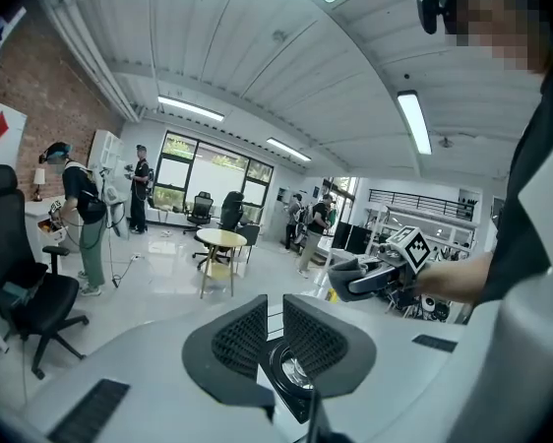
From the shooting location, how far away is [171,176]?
12.102 feet

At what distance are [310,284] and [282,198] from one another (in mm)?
3167

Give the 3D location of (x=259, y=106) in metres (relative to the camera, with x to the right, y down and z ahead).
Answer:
(-0.320, -2.175, 2.403)

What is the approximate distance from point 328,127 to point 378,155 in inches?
57.17

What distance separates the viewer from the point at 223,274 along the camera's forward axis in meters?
1.790

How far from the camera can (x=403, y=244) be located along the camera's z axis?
228mm

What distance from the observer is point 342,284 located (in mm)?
263

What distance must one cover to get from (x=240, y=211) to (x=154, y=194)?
3.134 meters

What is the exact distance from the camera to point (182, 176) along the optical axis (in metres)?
3.853

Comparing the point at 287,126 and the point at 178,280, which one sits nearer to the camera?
the point at 178,280

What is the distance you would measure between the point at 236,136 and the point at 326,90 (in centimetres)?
314.0

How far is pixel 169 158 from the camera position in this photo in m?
3.537

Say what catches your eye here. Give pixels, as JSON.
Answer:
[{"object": "stove", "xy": [293, 367]}]

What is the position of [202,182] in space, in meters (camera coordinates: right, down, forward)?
(-2.270, -1.199, 4.198)

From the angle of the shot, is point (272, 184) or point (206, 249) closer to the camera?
point (206, 249)

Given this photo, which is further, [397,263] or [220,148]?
[220,148]

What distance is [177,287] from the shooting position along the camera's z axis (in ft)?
5.201

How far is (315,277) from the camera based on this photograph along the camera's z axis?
122.98 inches
